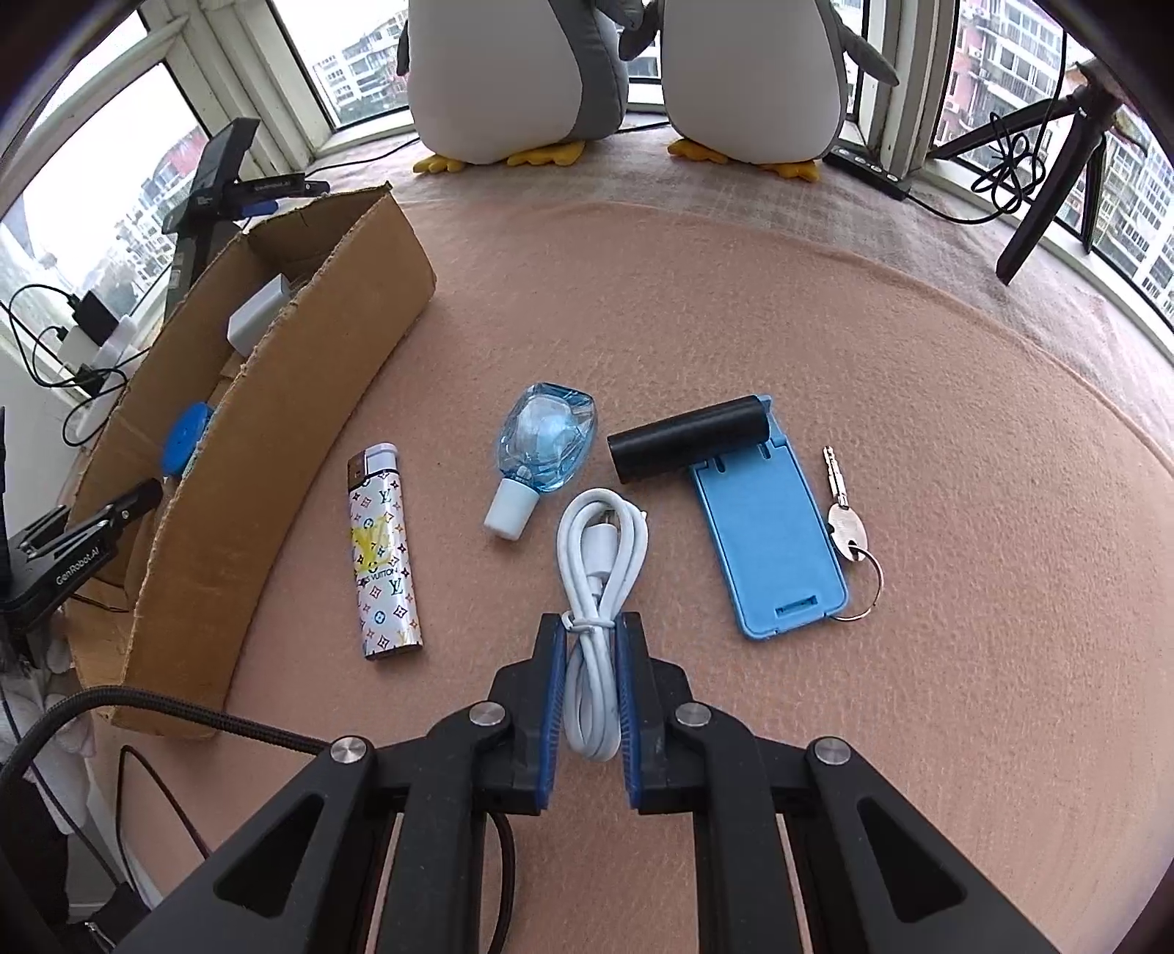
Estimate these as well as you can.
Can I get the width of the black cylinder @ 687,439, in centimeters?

1.7 cm

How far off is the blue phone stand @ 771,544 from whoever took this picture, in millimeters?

132 mm

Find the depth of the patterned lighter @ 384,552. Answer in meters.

0.146 m

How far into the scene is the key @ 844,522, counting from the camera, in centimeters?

13.2 cm

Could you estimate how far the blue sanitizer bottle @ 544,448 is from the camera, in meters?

0.146 m

